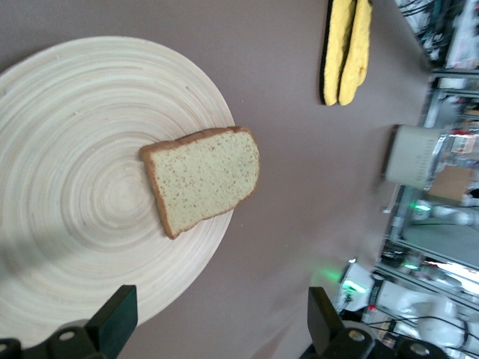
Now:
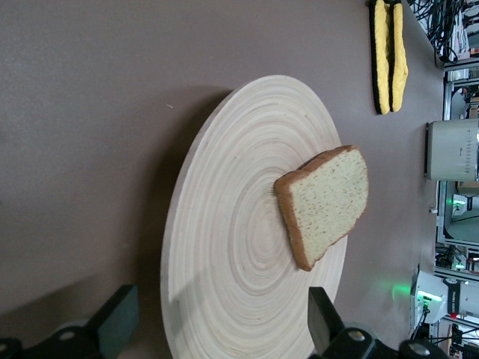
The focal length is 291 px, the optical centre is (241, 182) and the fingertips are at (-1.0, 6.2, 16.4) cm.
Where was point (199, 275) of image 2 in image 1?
[4, 218]
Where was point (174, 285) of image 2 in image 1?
out of view
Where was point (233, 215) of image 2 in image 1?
[71, 170]
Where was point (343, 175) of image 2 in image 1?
[225, 155]
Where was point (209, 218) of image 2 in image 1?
[27, 167]
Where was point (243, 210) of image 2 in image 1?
[89, 168]
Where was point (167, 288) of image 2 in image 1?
out of view
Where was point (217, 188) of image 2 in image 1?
[40, 140]
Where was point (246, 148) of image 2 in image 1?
[93, 107]
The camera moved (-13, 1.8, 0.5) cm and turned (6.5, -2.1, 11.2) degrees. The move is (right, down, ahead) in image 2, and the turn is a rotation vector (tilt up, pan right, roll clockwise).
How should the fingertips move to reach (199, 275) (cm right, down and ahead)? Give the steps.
Same point in image 1: (4, 218)
Lens distortion: small
Without the rotation = (4, 218) rotated by (-6.5, 2.1, -11.2) degrees = (29, 295)
Disparity in x = 29 - 199 = -170 px
Pixels from centre = 29 - 241 = -212 px
Depth = (focal length * move right - pixels from centre * move ahead) / disparity = (291 * (-13) - (-212) * 0.5) / (-170) = (-3783 - (-106)) / (-170) = -3677 / (-170) = 21.6 cm
Right of the camera = (x - centre x) * depth / focal length = (199 - 241) * 21.6 / 291 = -3.1 cm
Down from the camera = (y - centre y) * depth / focal length = (275 - 182) * 21.6 / 291 = 6.9 cm
Offset = (right, down, depth) - fingertips = (-3.1, 6.9, 21.6) - (-1.0, 6.2, 16.4) = (-2.1, 0.7, 5.2) cm
Would closing now pinch that exact spot? no
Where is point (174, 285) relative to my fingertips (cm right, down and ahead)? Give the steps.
Same point in image 1: out of view, so can't triangulate
Estimated depth ~ 17.4 cm
Right of the camera = (x - centre x) * depth / focal length = (174 - 241) * 17.4 / 291 = -4.0 cm
Down from the camera = (y - centre y) * depth / focal length = (285 - 182) * 17.4 / 291 = 6.2 cm
Offset = (right, down, depth) - fingertips = (-4.0, 6.2, 17.4) - (-1.0, 6.2, 16.4) = (-3.0, 0.0, 1.0) cm
Would closing now pinch that exact spot? maybe
